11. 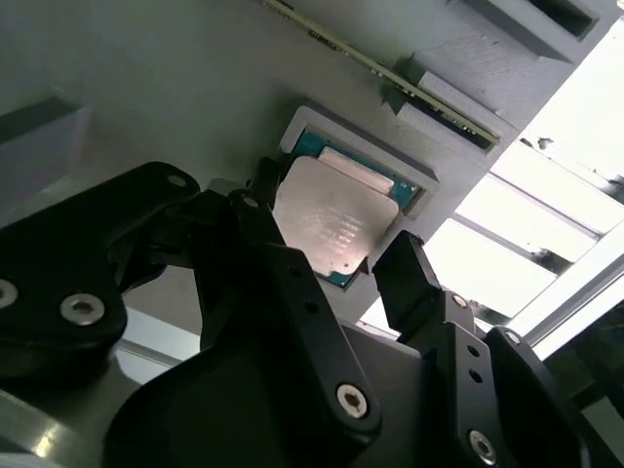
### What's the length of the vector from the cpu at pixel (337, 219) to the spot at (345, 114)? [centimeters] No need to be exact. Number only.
4

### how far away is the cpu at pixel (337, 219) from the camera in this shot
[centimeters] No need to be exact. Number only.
14

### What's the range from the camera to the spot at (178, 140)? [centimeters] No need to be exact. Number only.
15

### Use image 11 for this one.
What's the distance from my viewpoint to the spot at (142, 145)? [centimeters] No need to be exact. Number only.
15

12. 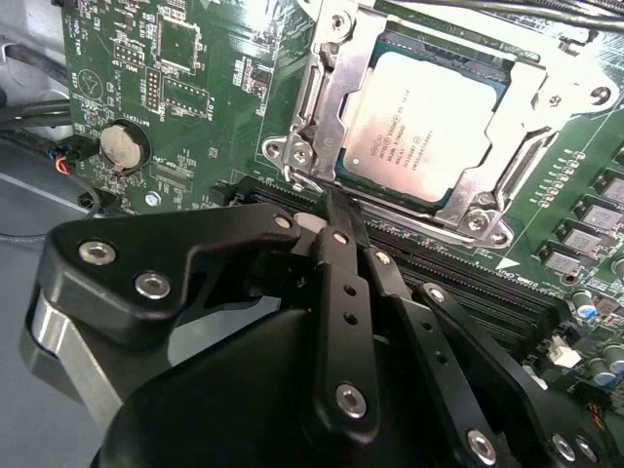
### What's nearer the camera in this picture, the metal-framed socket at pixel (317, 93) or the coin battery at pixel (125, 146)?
metal-framed socket

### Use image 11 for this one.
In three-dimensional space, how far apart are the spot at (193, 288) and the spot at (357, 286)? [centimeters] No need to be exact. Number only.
8

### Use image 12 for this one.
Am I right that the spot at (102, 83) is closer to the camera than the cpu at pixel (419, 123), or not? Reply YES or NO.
NO

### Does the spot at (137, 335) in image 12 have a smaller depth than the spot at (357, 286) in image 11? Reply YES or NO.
YES

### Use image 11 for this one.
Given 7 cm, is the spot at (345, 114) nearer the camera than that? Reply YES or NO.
NO

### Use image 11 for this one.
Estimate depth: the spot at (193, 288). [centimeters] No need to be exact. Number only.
18

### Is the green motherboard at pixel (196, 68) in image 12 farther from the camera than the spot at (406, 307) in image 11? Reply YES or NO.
YES

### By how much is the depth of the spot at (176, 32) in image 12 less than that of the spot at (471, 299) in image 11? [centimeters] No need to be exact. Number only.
5

